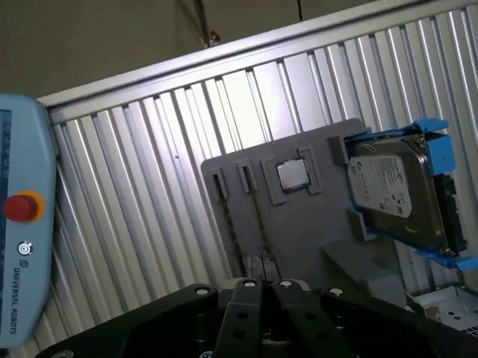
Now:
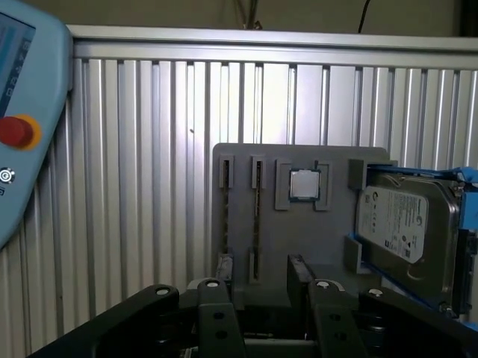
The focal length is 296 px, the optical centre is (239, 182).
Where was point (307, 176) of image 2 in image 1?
[293, 166]
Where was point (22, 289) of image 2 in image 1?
hidden
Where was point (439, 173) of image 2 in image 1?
[402, 130]
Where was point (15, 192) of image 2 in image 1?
[37, 260]
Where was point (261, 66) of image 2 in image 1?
[221, 78]
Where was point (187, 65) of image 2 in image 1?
[154, 99]
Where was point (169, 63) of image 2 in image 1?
[137, 102]
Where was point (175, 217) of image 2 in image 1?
[186, 239]
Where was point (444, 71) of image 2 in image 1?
[390, 29]
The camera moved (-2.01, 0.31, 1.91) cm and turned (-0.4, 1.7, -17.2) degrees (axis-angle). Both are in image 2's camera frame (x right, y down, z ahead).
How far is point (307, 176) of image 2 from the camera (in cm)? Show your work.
In image 1: (293, 166)
Lens distortion: small
Corrected for the turn = (293, 166) rotated by (0.4, -1.7, 17.2) degrees = (287, 179)
Shift in x = 287 − 307 = -20 px
Pixels from centre = 287 − 239 = 48 px
Depth = (focal length × move right − pixels from centre × move ahead) ÷ shift = (296 × (-2.01) − 48 × 1.91) ÷ (-20) = (-594.96 − 91.68) ÷ (-20) = -686.64 ÷ (-20) = 34.3 cm
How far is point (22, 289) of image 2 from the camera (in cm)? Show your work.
In image 1: hidden, so can't triangulate
Depth ≈ 35.7 cm
